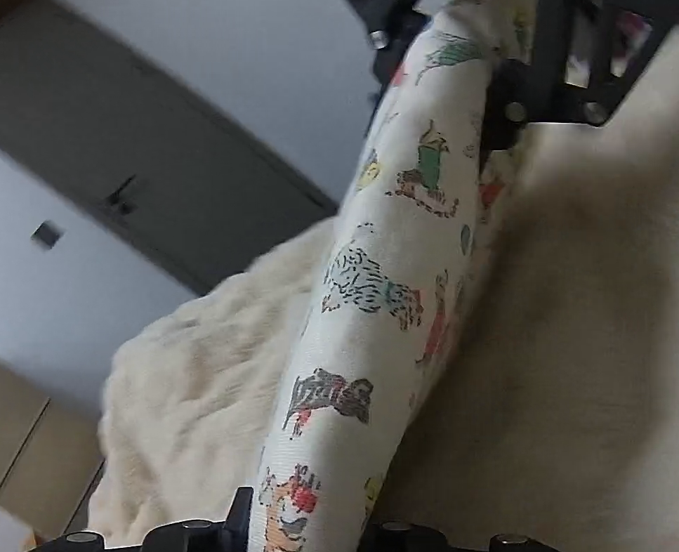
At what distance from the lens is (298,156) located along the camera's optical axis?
107.42 inches

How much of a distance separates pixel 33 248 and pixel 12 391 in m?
0.808

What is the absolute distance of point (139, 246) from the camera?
2.228 m

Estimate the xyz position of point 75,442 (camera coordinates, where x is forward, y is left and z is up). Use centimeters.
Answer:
(143.6, 81.7, -48.9)

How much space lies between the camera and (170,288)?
2257 mm

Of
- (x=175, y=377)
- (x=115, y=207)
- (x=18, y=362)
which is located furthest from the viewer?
(x=115, y=207)

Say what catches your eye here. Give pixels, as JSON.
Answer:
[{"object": "fluffy cream blanket", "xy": [663, 374]}, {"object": "printed garment", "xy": [361, 332]}]

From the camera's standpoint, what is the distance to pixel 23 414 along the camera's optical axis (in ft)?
4.480

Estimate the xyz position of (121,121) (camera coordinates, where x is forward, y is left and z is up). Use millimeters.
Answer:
(2346, 1020, 788)

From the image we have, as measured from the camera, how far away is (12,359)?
1.791 m

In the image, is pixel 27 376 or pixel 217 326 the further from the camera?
pixel 27 376

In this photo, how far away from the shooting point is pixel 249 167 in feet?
8.730

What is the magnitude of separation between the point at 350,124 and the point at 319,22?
539 mm

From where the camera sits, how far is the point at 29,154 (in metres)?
2.053

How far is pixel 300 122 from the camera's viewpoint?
2.519 meters

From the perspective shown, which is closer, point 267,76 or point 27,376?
point 27,376

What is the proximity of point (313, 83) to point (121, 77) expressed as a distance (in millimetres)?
979

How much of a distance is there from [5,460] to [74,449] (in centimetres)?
22.5
